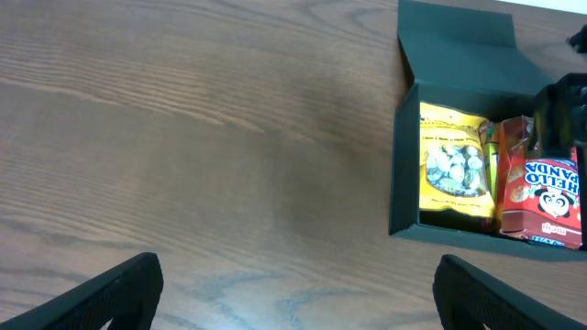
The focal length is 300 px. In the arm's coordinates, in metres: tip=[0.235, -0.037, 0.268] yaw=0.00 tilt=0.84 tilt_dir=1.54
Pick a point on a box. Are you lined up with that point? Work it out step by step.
Box: at (471, 74)
Where the gripper would land if lowered straight down: (284, 281)
Offset right in the image ≈ 0.246 m
Offset up in the image ≈ 0.264 m
Image right, in the arm's axes = (cos(yaw), sin(yaw)) = (cos(0.00), sin(0.00)) = (1.000, 0.000)
Image up, in the arm's axes = (-sin(yaw), cos(yaw)) = (0.000, 1.000)
Move = offset right × image right + offset up × image up = 0.246 × (1.000, 0.000) + 0.264 × (0.000, 1.000) = (0.246, 0.264) m
Goal = tip + move = (0.235, -0.037) + (0.246, 0.264) = (0.481, 0.227) m
Distance to move = √(0.246² + 0.264²) = 0.361 m
Lined up (within 0.02 m)? 0.361 ≥ 0.02, so no
